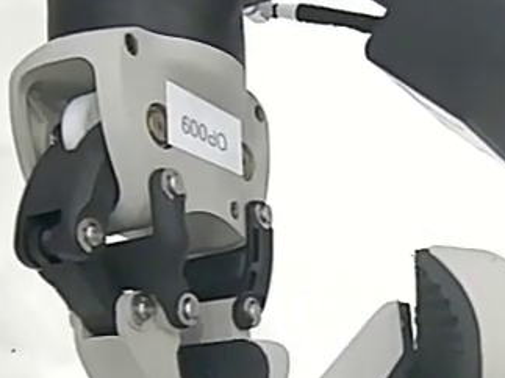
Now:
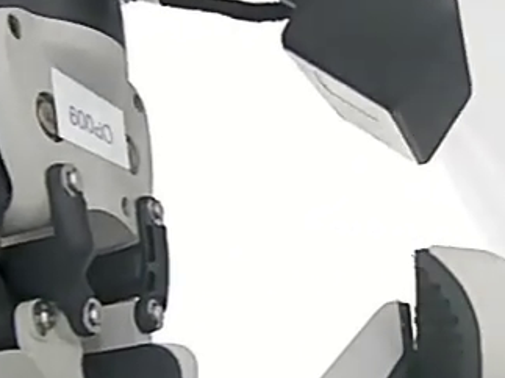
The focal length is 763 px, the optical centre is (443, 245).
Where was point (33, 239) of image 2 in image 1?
[136, 237]
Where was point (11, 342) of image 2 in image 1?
[112, 329]
